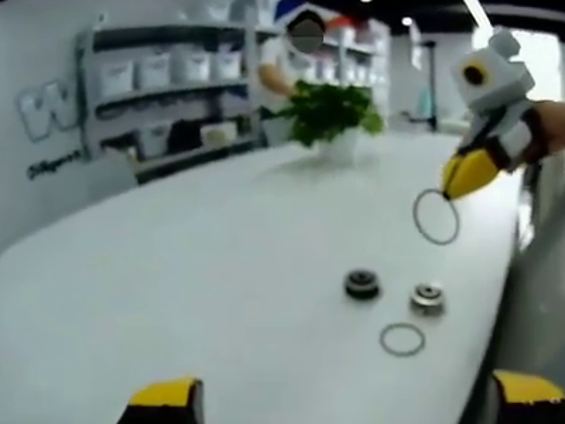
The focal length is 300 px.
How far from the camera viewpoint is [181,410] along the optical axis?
0.078m

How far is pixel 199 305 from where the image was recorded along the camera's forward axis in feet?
1.153

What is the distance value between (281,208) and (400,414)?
0.505m

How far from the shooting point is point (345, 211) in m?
0.590

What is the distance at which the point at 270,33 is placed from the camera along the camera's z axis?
100.94 inches

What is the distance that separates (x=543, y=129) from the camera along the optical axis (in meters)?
0.214

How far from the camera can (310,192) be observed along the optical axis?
2.404ft

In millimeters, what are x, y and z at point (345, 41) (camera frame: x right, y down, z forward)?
(684, -2159, 3295)

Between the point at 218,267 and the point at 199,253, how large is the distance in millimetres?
67

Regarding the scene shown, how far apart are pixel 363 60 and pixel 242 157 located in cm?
342.0

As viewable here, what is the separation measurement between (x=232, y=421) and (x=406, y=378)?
15.1cm

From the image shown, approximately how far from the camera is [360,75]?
384.0 cm

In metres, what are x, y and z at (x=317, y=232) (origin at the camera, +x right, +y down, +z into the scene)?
(0.059, 0.035, 0.514)

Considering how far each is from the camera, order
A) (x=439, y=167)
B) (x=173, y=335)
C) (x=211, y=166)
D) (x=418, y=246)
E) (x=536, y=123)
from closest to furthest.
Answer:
(x=536, y=123) → (x=173, y=335) → (x=418, y=246) → (x=439, y=167) → (x=211, y=166)

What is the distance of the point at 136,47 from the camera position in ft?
7.170

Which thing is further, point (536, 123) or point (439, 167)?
point (439, 167)

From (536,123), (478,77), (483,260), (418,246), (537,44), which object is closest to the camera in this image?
(536,123)

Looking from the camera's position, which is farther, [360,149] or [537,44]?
[537,44]

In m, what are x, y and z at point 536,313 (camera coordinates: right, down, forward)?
(0.265, 0.104, 0.220)

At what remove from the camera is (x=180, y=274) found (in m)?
0.428

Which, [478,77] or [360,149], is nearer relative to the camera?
[478,77]

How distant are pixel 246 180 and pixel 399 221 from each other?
53.8 cm

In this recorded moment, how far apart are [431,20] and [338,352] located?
5.962m
